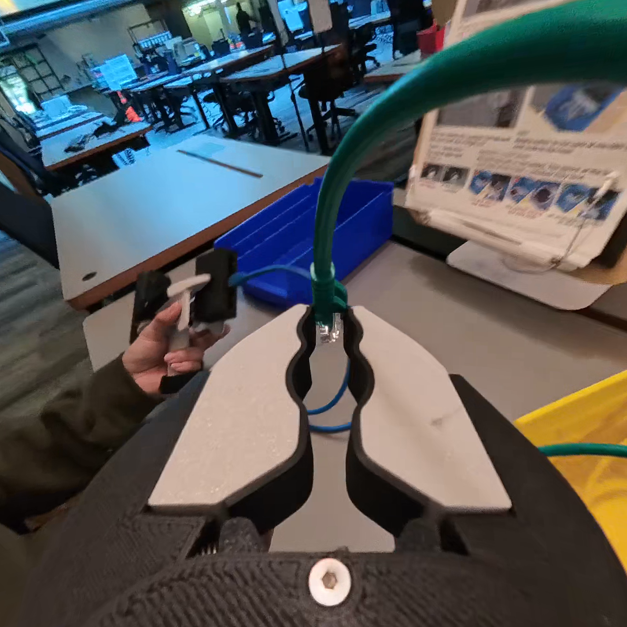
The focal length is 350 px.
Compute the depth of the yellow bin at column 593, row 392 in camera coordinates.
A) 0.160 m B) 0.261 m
B
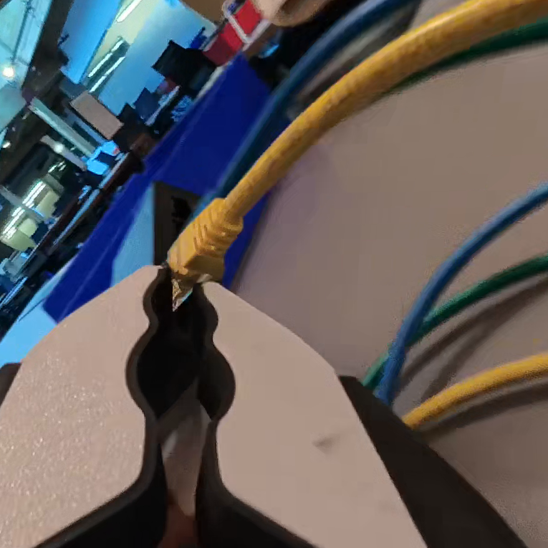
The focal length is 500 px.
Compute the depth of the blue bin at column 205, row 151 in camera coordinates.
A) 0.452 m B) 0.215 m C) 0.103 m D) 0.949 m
A
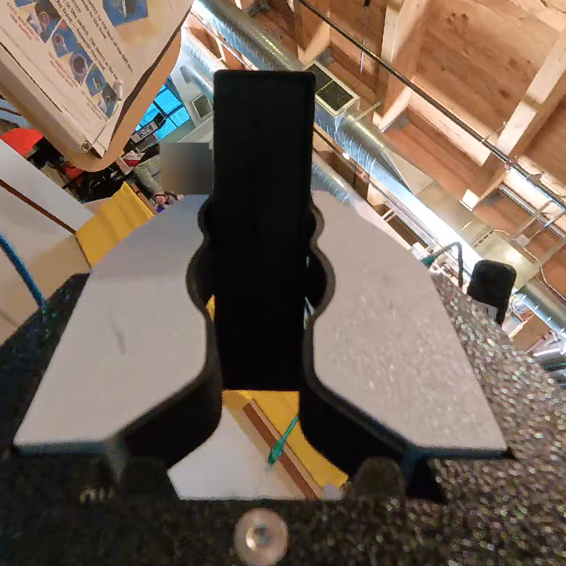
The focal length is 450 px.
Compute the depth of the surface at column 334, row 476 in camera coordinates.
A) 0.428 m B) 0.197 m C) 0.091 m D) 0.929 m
D
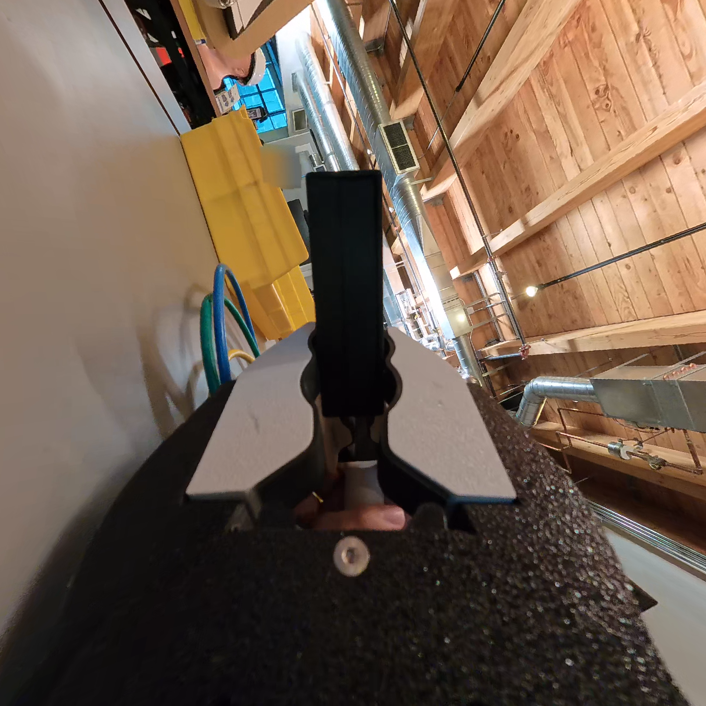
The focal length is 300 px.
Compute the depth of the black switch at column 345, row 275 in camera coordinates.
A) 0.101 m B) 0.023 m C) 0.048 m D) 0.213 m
A
